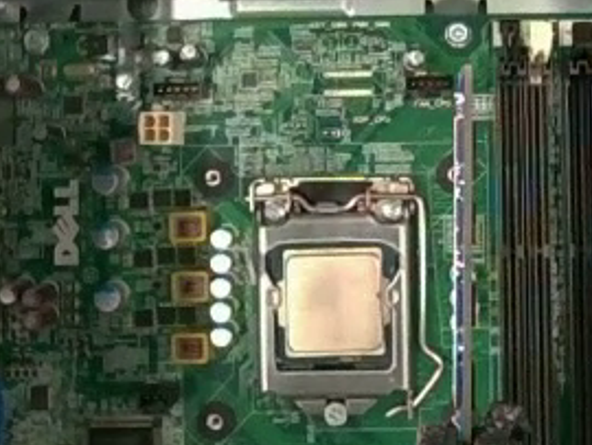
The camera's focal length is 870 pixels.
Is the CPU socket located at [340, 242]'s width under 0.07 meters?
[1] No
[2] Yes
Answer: 2
